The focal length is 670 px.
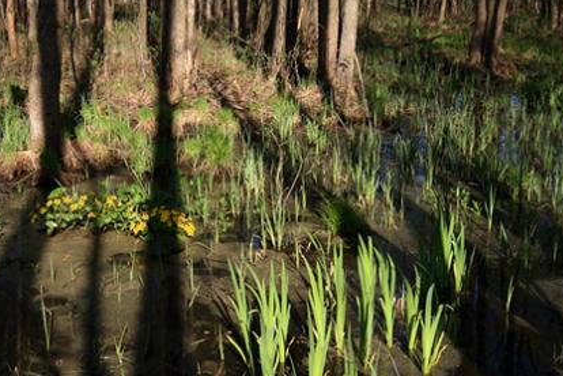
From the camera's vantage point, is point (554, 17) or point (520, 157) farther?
point (554, 17)

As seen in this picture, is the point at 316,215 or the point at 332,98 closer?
the point at 316,215

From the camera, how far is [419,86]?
1102cm

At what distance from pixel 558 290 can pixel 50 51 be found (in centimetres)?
453

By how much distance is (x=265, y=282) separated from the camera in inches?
168

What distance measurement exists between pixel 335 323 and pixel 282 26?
8082 millimetres

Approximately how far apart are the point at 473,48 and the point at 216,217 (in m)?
9.02

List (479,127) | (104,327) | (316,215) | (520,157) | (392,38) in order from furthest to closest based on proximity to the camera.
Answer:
(392,38)
(479,127)
(520,157)
(316,215)
(104,327)

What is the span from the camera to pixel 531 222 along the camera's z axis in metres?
5.46

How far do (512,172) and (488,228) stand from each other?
123 cm

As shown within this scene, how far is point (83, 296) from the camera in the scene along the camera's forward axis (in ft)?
13.5

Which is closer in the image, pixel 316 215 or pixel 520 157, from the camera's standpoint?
pixel 316 215

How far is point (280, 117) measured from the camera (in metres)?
7.95

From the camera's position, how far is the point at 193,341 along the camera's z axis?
366 cm

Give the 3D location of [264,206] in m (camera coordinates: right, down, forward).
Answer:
(-0.13, 0.14, 5.03)

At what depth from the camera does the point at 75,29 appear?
45.0 ft

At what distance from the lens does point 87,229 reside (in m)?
5.11

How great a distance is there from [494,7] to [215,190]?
8.25 meters

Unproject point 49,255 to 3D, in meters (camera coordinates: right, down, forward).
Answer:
(-1.66, 0.48, 4.71)

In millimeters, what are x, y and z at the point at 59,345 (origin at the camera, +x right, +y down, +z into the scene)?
(-1194, 843, 3533)

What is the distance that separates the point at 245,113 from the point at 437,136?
8.31 feet

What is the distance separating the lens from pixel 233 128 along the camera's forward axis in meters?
8.03

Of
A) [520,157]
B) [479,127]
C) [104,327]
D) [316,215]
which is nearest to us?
[104,327]
